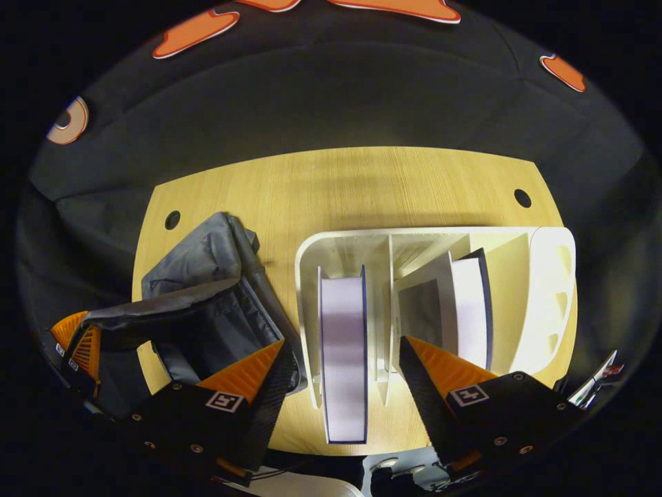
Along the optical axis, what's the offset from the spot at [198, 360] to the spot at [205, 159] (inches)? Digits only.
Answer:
4.8
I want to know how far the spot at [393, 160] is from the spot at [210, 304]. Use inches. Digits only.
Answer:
18.6
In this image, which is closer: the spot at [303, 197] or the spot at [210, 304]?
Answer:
spot at [210, 304]
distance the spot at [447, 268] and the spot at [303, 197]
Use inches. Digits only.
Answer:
13.3
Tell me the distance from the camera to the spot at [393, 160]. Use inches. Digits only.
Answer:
16.5
